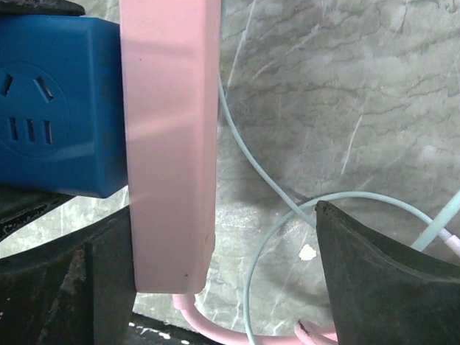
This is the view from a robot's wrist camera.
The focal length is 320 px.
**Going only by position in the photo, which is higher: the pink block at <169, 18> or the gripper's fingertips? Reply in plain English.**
In the photo, the pink block at <169, 18> appears higher than the gripper's fingertips.

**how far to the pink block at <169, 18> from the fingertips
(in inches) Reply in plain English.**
My estimate: 3.4 inches.

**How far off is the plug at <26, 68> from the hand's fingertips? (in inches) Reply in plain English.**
Around 3.7 inches to the plug at <26, 68>.

